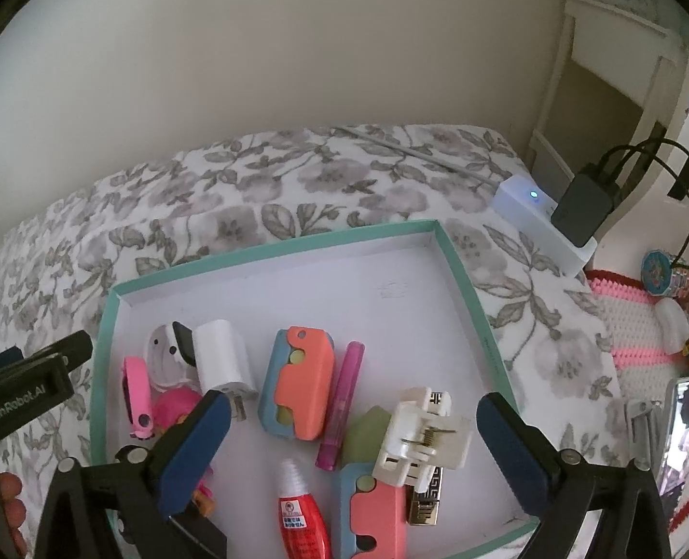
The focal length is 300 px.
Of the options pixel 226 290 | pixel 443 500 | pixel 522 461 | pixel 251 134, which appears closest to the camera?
pixel 522 461

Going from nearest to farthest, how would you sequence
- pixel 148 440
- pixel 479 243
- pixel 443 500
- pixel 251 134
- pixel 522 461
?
pixel 522 461
pixel 443 500
pixel 148 440
pixel 479 243
pixel 251 134

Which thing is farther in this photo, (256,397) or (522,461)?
(256,397)

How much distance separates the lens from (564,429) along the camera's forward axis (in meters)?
0.154

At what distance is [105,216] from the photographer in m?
0.328

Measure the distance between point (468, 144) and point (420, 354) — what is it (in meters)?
0.308

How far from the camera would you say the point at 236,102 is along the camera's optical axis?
1.225 feet

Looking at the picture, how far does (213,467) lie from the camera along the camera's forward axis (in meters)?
0.155

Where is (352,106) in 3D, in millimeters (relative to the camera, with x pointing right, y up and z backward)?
(10, 262, -394)

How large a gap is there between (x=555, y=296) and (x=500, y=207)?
4.14 inches

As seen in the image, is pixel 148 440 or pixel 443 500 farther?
pixel 148 440

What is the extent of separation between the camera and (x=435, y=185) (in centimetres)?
29.7

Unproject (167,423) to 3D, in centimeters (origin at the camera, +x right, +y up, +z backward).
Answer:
(-10.5, -8.2, -13.7)

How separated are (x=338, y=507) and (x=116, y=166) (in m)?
0.622

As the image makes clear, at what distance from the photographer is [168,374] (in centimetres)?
17.4

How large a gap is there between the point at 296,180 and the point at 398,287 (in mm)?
172

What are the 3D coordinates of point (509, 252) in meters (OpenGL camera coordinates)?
(0.152, 0.028, -0.245)

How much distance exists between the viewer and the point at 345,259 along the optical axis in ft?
0.790

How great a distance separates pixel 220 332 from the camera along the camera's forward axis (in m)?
0.167

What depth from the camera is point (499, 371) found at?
0.532 ft

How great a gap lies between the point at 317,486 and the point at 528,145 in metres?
0.574

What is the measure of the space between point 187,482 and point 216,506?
0.406 feet

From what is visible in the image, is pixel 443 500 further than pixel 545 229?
No
